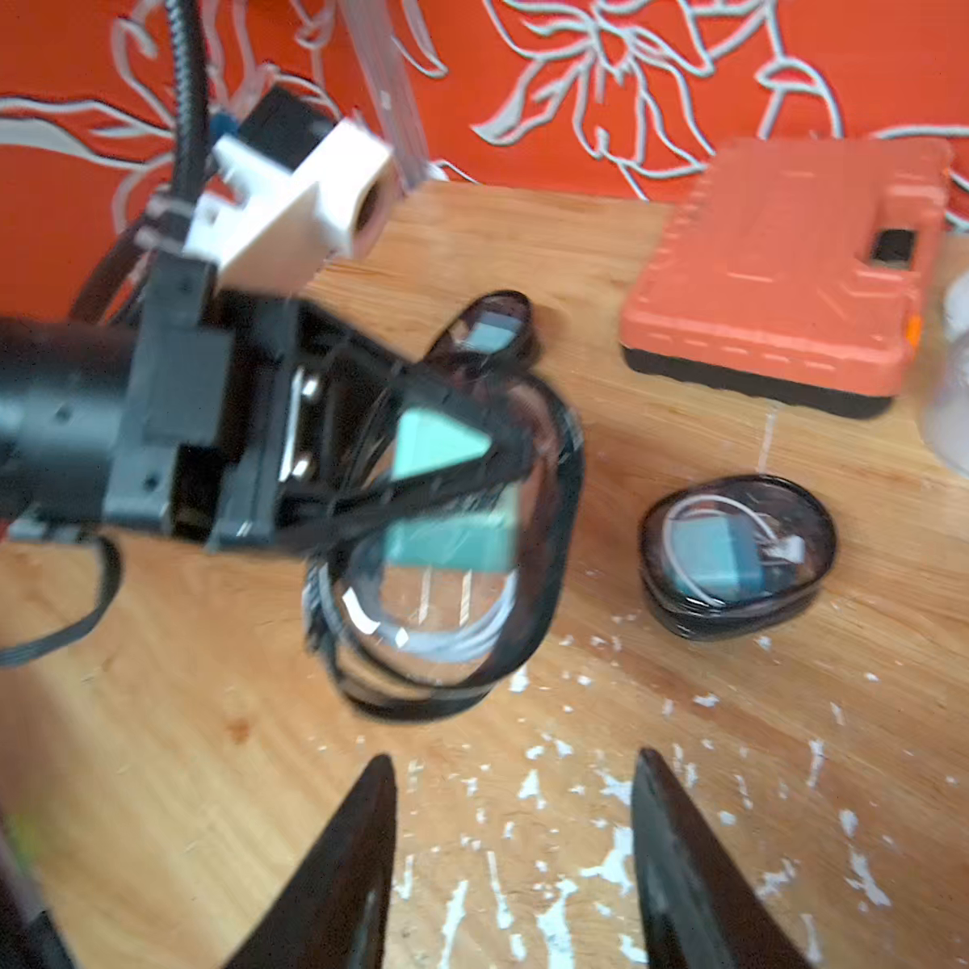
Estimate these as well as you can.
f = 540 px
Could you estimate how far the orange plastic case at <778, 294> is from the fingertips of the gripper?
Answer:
Roughly 37.6 centimetres.
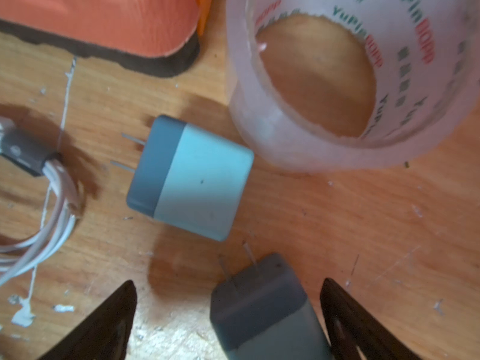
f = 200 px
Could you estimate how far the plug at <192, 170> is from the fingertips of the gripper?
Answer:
Roughly 5.6 centimetres.
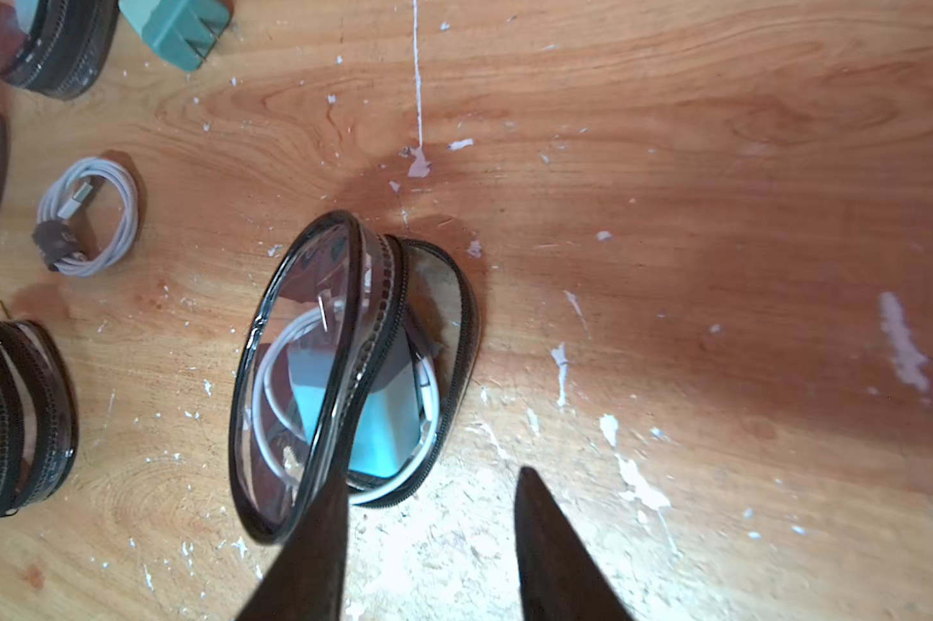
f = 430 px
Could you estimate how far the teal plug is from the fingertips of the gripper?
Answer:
Roughly 24.1 centimetres.
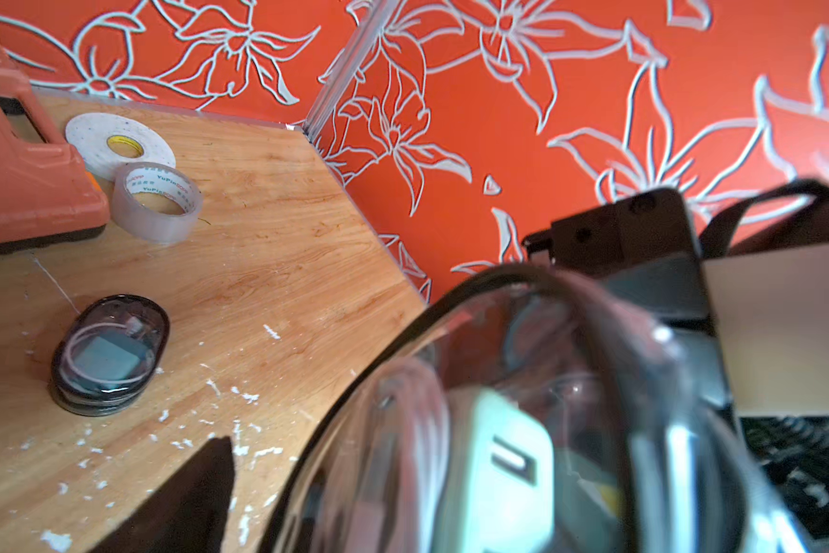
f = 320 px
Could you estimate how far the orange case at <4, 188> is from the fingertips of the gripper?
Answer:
Roughly 41.5 centimetres.
